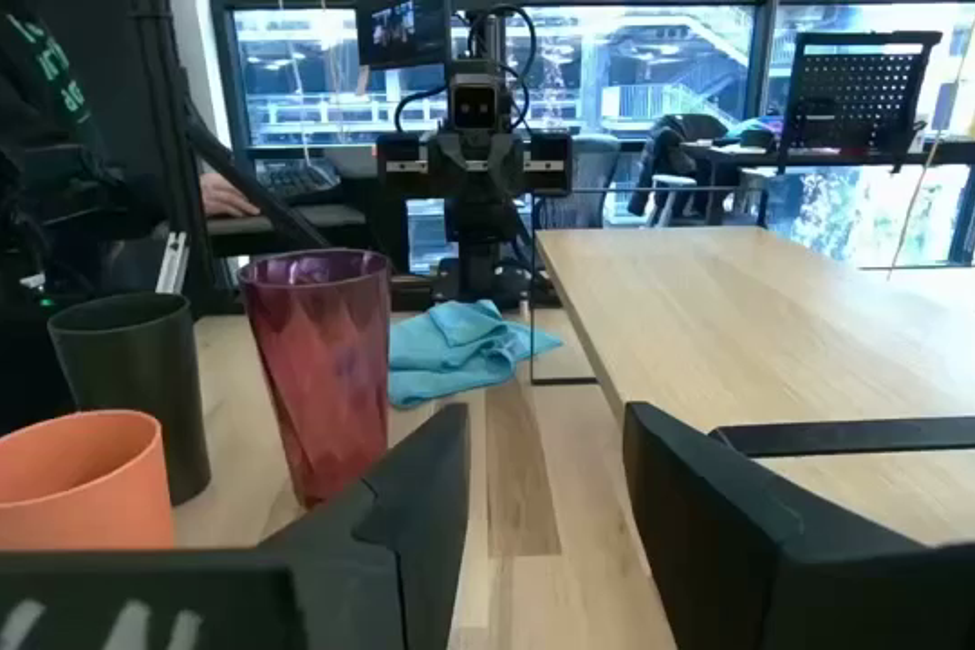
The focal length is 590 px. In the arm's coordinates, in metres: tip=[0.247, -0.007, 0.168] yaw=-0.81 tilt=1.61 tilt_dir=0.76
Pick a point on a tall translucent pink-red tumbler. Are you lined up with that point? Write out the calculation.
Tall translucent pink-red tumbler: at (320, 367)
Where the gripper would land if lowered straight down: (547, 616)
Offset right in the image: about -0.114 m
Offset up in the image: about 0.215 m
Image right, in the arm's axes = (cos(yaw), sin(yaw)) = (cos(-0.81), sin(-0.81)) = (0.689, -0.724)
Image up, in the arm's axes = (-sin(yaw), cos(yaw)) = (0.724, 0.689)
Move = offset right * image right + offset up * image up = -0.114 * (0.689, -0.724) + 0.215 * (0.724, 0.689) = (0.077, 0.231) m
New position = tip + move = (0.247, -0.007) + (0.077, 0.231) = (0.324, 0.224) m
Distance to move = sqrt(0.077^2 + 0.231^2) = 0.243 m
Lined up (within 0.02 m)? 0.243 >= 0.02, so no
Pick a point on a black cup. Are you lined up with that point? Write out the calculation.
Black cup: at (130, 383)
Where the gripper would land if lowered straight down: (547, 616)
Offset right in the image: about -0.230 m
Offset up in the image: about 0.219 m
Image right, in the arm's axes = (cos(yaw), sin(yaw)) = (cos(-0.81), sin(-0.81)) = (0.689, -0.724)
Image up, in the arm's axes = (-sin(yaw), cos(yaw)) = (0.724, 0.689)
Move = offset right * image right + offset up * image up = -0.230 * (0.689, -0.724) + 0.219 * (0.724, 0.689) = (0.000, 0.317) m
New position = tip + move = (0.247, -0.007) + (0.000, 0.317) = (0.247, 0.310) m
Distance to move = sqrt(0.000^2 + 0.317^2) = 0.317 m
Lined up (within 0.02 m)? 0.317 >= 0.02, so no
